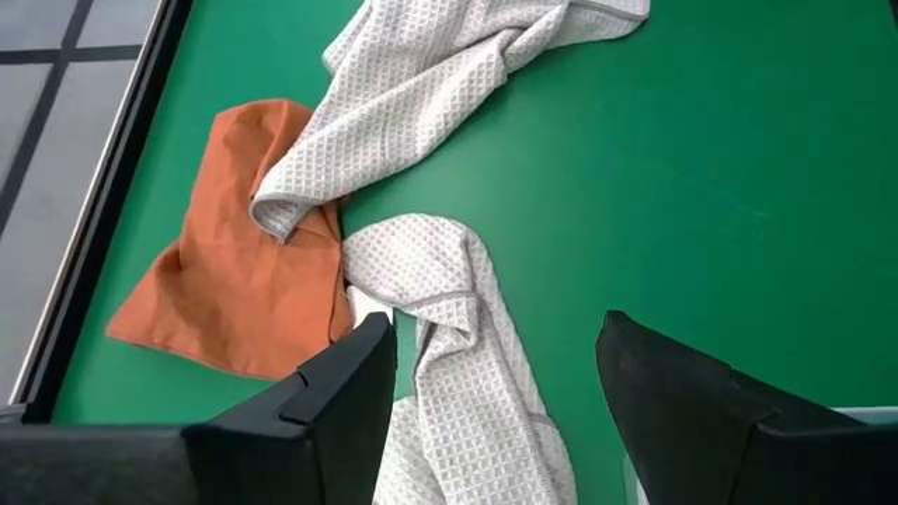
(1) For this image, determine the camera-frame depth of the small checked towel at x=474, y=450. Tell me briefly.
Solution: Around 29 centimeters.
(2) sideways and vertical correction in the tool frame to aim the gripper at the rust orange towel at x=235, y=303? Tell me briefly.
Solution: Move the gripper 19 centimeters left and 11 centimeters down.
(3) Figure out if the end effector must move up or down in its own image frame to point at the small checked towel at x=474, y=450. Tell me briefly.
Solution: Down, toward the small checked towel at x=474, y=450.
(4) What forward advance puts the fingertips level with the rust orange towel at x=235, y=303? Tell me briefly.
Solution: That'd be 25 centimeters.
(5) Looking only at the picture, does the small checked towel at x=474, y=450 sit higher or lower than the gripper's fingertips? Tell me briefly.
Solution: In the picture, the small checked towel at x=474, y=450 appears lower than the gripper's fingertips.
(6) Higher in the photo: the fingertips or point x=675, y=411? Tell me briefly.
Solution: In the photo, the fingertips appear higher than point x=675, y=411.
